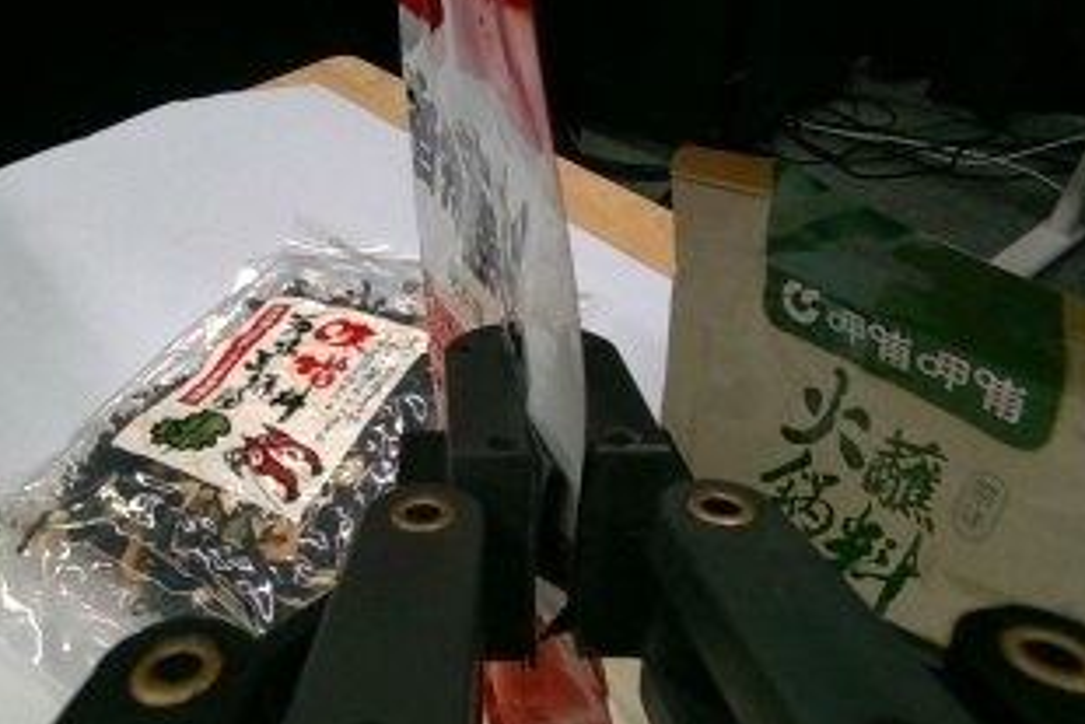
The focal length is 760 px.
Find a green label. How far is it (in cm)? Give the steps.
Position in the image: (908, 309)
Opposite edges: (767, 241), (1061, 381)
Span in pixels = sqrt((1061 - 767)^2 + (381 - 241)^2) = 326 px
Actual span: about 6.9 cm
Distance from the camera = focal length * actual span / span in pixels = 760 * 6.9 / 326 = 16.1 cm
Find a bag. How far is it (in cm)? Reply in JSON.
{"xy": [957, 414], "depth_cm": 16.9}
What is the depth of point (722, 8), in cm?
145.4
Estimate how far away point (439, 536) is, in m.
0.069
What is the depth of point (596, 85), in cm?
169.0
